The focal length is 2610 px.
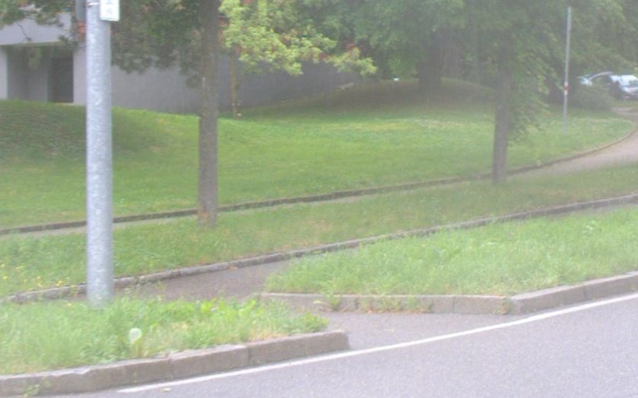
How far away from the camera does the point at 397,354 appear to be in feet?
61.4

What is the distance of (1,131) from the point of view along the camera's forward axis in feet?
158

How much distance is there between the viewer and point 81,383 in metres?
15.9

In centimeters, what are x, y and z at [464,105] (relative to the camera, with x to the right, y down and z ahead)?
(400, -258, 7196)

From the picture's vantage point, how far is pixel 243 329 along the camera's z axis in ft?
58.6

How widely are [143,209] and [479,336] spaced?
18.6 meters

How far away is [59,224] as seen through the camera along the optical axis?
35973 millimetres

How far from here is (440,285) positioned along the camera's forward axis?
22658mm

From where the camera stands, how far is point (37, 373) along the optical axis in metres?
16.0

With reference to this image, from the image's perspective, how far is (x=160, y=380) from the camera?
643 inches

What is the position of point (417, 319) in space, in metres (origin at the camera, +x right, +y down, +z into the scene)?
(0.84, 1.02, 22.27)

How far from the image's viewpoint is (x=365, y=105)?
238 feet

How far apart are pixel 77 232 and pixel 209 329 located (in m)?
17.8

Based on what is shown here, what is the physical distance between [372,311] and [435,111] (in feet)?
158

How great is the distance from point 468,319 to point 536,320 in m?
0.59

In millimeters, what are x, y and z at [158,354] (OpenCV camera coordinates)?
(-1033, 994, 16760)
